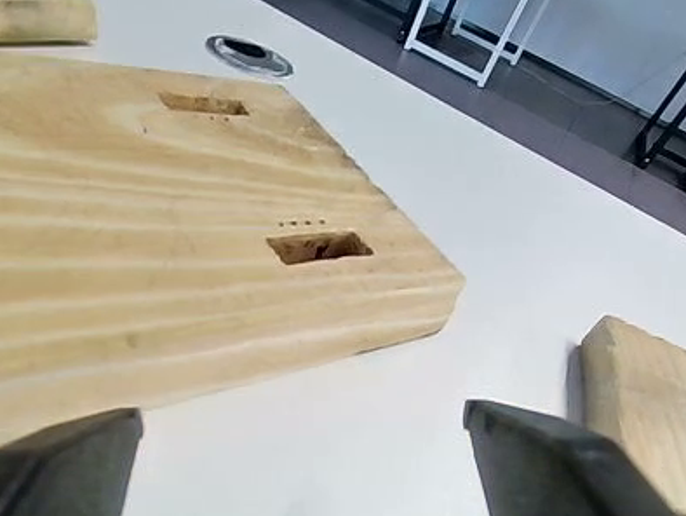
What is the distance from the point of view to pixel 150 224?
0.160 metres

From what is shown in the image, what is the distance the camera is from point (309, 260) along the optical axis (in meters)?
0.186

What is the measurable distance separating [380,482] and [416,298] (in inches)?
2.67

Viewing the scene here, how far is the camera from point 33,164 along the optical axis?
0.163 m

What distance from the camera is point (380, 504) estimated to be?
0.439 ft

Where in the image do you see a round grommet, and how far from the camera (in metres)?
(244, 56), 0.346 metres

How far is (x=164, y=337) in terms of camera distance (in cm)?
13.0

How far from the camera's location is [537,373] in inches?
7.92

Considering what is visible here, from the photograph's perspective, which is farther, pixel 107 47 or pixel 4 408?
pixel 107 47

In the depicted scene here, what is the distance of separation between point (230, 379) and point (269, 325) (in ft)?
0.063

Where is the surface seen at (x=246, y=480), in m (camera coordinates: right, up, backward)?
(-0.025, -0.057, -0.127)

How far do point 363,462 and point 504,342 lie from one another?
92mm

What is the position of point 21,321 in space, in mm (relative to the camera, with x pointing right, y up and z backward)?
(-72, -14, -116)

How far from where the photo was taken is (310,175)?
0.220m

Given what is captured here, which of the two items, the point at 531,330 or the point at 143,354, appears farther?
the point at 531,330

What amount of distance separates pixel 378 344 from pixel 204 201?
76mm

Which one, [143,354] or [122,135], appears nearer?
[143,354]

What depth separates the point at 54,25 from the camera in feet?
0.876
